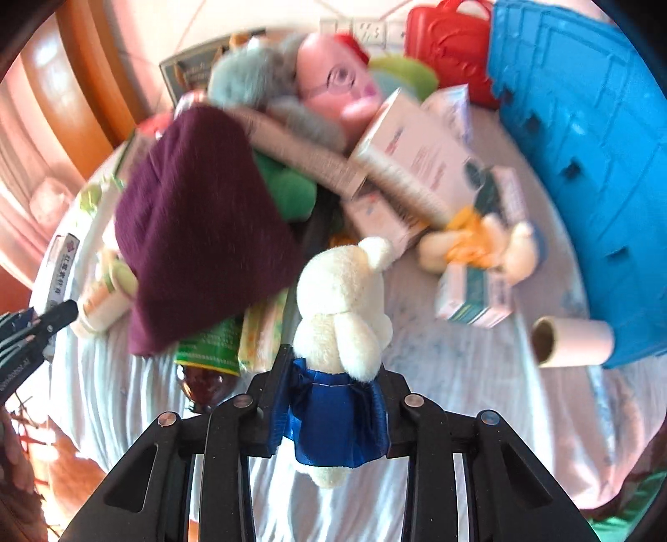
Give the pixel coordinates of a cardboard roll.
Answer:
[571,338]

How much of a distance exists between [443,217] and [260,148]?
15.4 cm

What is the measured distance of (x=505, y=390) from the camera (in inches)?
6.56

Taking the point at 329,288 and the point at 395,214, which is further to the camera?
the point at 395,214

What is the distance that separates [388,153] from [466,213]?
0.251 ft

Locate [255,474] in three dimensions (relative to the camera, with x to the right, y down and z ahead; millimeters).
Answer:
(-56, 146, 153)

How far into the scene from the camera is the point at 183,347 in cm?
15.7

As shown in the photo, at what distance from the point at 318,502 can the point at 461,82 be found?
2.318ft

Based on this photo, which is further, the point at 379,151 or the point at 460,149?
the point at 460,149

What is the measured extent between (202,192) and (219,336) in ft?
0.315

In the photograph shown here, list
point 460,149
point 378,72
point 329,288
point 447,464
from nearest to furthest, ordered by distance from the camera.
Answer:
point 447,464
point 329,288
point 460,149
point 378,72

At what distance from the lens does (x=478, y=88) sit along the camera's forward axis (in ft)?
1.199

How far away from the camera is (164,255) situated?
5.53 inches

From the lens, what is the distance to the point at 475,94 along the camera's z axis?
0.383 metres

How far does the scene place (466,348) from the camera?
18.9 centimetres

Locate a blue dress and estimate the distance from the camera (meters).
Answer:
(336, 421), 0.090 meters

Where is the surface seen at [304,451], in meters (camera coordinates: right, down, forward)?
(-0.009, 0.066, 0.086)

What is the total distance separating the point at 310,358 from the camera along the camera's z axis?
101mm

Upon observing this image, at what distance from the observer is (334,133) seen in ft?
0.553
